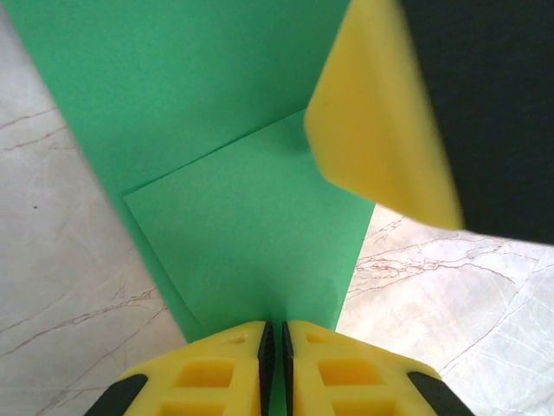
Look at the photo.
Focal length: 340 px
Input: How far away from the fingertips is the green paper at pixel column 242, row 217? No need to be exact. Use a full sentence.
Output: The green paper at pixel column 242, row 217 sits 3 cm from the gripper's fingertips.
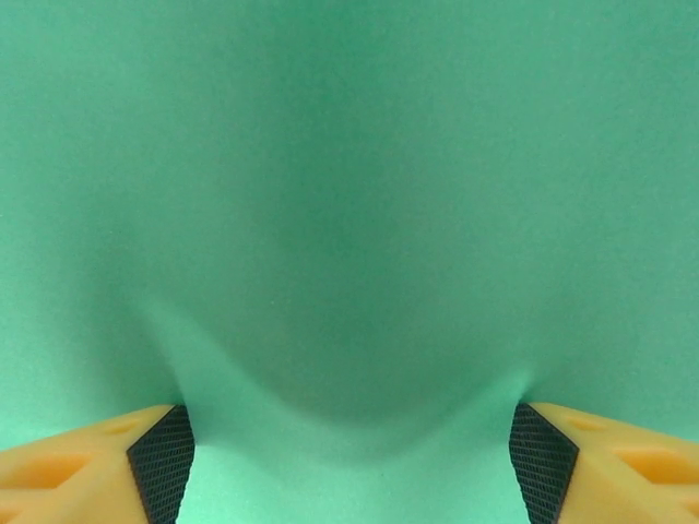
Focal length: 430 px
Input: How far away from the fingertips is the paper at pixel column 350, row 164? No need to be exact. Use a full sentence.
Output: The paper at pixel column 350, row 164 sits 6 cm from the gripper's fingertips.
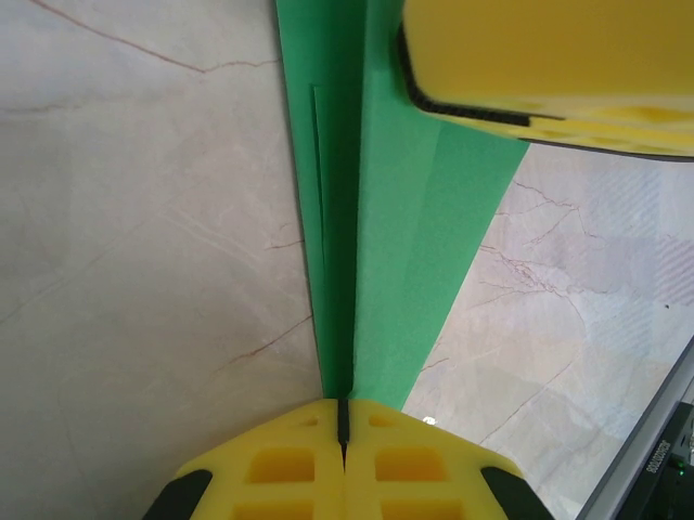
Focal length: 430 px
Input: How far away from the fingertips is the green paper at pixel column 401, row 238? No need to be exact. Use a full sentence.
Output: The green paper at pixel column 401, row 238 sits 4 cm from the gripper's fingertips.
